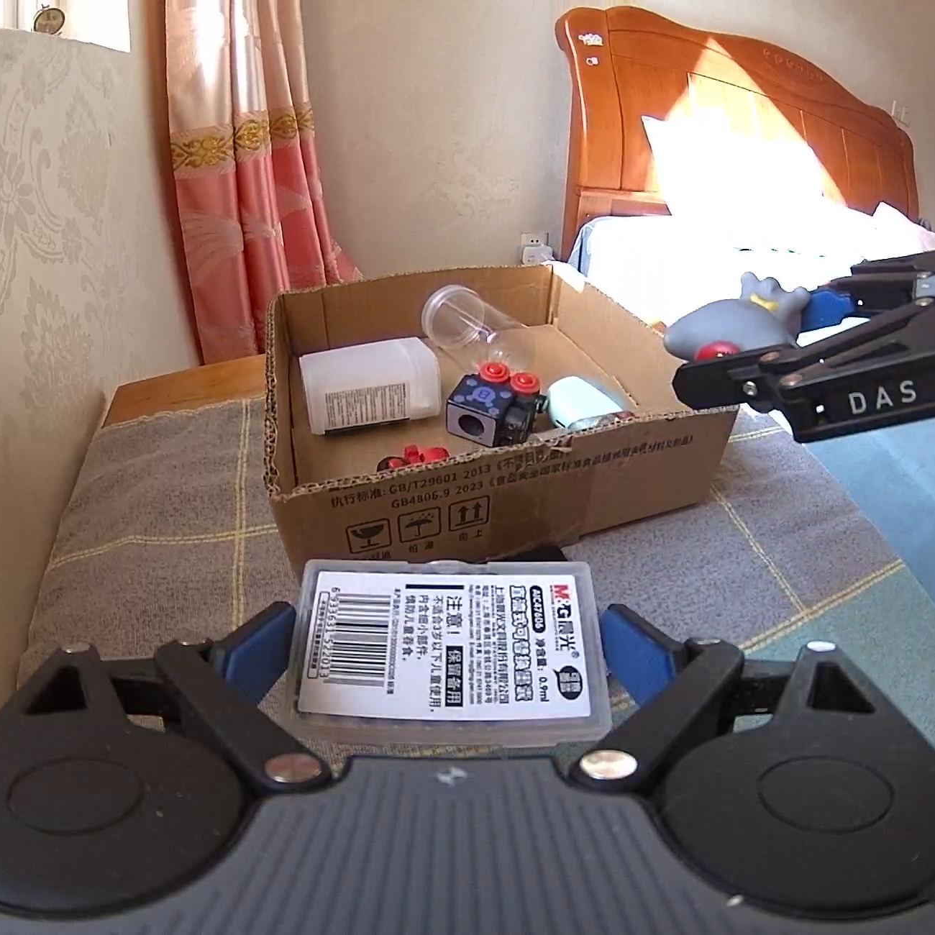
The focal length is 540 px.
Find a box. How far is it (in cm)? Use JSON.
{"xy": [500, 504], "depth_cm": 25.6}
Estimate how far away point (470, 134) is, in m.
1.209
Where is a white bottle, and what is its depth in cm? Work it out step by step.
Pixel: (371, 385)
Edges: (304, 395), (439, 374)
Size in the image = sqrt((439 - 304)^2 + (395 - 374)^2) = 137 px
True size: about 8.2 cm
Depth = focal length * true size / size in the image = 540 * 8.2 / 137 = 32.3 cm
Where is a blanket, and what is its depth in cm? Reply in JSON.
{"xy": [155, 504], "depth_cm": 31.1}
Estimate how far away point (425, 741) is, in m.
0.122
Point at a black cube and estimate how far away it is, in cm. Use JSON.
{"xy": [493, 411], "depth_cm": 31.4}
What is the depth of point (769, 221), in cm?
118.2
